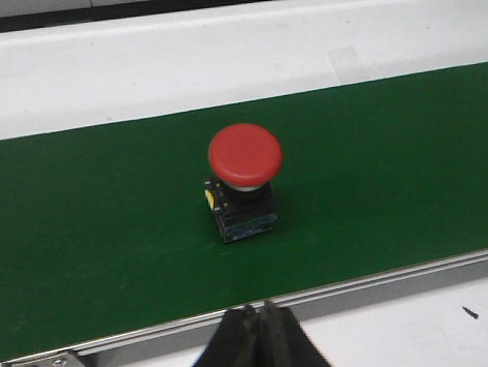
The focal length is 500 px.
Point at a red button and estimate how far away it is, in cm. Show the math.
Pixel: (246, 155)
Edge pixels: (208, 155), (282, 155)
Size in the image = 282 - 208 = 74 px
Physical size ≈ 3.7 cm
Depth = focal length * physical size / size in the image = 500 * 3.7 / 74 = 25.0 cm
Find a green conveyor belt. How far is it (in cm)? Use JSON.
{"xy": [68, 237], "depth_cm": 31.1}
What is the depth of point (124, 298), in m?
0.296
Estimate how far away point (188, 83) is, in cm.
45.9
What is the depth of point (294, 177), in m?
0.341
